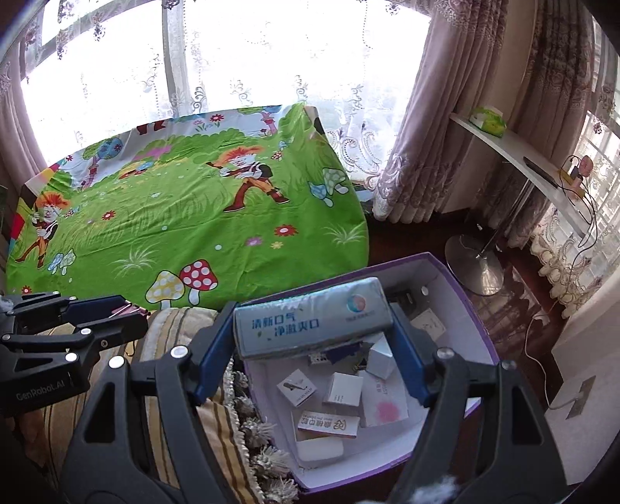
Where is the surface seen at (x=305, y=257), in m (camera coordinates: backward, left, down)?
(-0.338, 0.012, 0.023)

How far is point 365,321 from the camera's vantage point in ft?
0.325

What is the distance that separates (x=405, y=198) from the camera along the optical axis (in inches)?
41.39

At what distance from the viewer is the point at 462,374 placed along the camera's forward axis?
0.059 meters

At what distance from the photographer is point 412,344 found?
0.263 feet

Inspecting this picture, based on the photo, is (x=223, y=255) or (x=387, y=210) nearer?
(x=223, y=255)

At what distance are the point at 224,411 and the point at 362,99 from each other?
3.175ft

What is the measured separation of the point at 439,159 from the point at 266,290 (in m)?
0.949

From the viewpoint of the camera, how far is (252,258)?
331 mm

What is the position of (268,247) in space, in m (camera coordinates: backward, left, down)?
(-0.347, 0.067, 0.010)

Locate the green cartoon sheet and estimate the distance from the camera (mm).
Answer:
[174,217], 378 mm

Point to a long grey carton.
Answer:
(310, 318)

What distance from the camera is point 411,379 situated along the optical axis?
0.074 m

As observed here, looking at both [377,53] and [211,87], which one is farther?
[377,53]

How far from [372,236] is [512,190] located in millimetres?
945

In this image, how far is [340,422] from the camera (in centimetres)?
25.7

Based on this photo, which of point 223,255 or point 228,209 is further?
point 228,209

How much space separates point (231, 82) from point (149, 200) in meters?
0.486

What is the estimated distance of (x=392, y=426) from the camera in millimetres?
262
